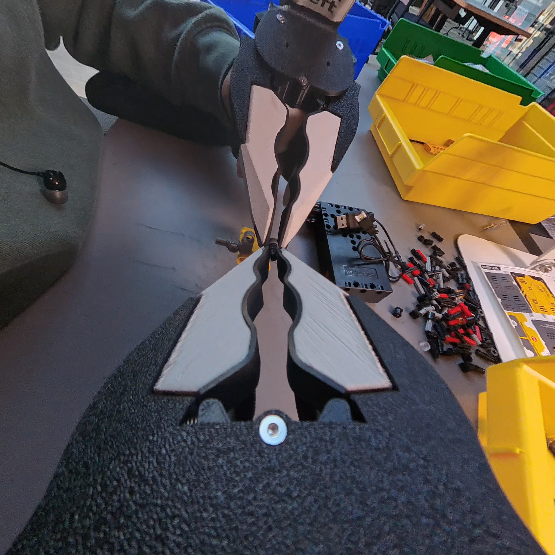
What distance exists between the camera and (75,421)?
137mm

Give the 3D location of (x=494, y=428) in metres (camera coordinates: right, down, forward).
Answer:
(0.147, 0.102, 0.167)

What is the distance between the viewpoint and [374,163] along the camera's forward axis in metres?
0.379

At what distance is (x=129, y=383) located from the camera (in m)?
0.065

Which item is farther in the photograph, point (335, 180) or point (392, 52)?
point (392, 52)

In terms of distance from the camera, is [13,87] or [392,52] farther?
[392,52]

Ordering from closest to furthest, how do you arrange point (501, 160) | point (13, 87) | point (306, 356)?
point (306, 356)
point (13, 87)
point (501, 160)

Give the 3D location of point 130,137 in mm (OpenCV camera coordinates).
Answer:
(-164, -156, 266)

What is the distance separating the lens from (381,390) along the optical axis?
0.065m

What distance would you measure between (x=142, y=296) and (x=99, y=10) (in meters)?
0.280

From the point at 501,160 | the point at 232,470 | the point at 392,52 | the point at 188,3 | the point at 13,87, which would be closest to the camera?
the point at 232,470

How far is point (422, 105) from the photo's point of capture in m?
0.412

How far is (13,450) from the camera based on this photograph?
0.410 feet

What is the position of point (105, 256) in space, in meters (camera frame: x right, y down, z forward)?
(-0.136, -0.017, 0.190)

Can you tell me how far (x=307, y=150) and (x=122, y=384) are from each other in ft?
0.529

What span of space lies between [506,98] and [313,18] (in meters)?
0.463

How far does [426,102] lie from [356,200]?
0.266 metres

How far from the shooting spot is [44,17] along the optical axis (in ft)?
0.719

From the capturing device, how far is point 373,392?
64 mm

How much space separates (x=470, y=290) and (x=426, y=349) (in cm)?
11.1

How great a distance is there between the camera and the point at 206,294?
0.097 metres

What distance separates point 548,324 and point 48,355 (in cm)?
45.2
